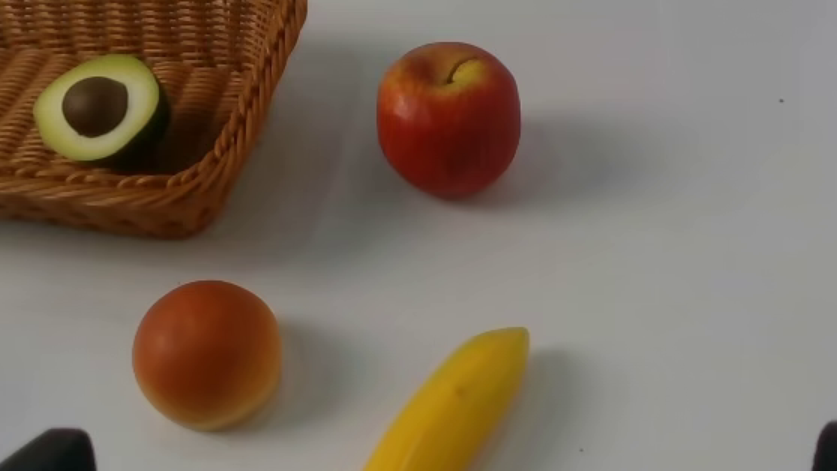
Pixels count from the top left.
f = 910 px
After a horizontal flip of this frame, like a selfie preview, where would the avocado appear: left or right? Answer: Right
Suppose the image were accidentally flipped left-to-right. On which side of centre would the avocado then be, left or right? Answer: Right
